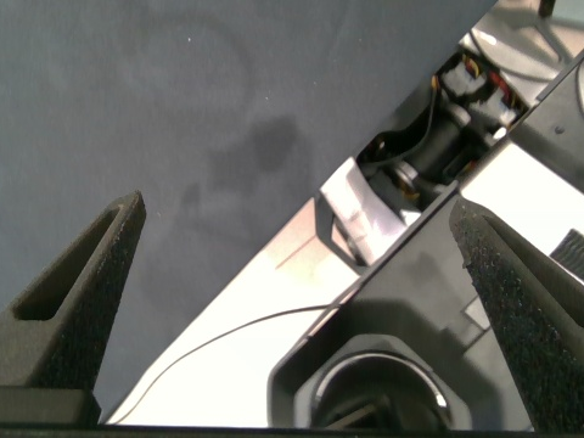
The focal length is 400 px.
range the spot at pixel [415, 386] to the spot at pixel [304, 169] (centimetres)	16.7
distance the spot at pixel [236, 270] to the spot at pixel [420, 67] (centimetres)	16.6
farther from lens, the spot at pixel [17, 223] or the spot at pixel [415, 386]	spot at pixel [415, 386]
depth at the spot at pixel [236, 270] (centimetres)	24.8
